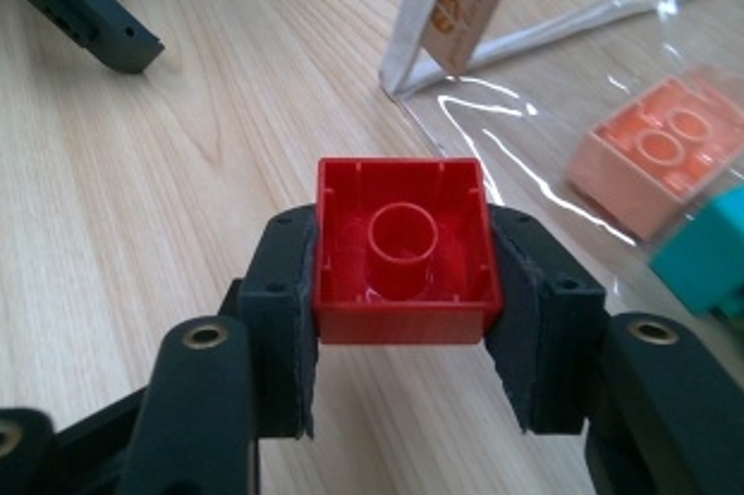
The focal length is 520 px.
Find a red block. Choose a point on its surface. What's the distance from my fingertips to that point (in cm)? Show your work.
Where the fingertips would meet: at (396, 250), depth: about 11.2 cm
Red block: at (407, 288), depth: about 9.0 cm
Ahead = object depth - fingertip depth = 9.0 - 11.2 = -2.2 cm
Right of the fingertips: about 0.0 cm
Down from the fingertips: about 0.5 cm
Straight-line distance = sqrt(ahead^2 + right^2 + down^2) = sqrt((-2.2)^2 + 0.0^2 + 0.5^2) = 2.3 cm
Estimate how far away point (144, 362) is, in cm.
13.1
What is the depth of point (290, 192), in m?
0.162
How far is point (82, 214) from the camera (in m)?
0.156
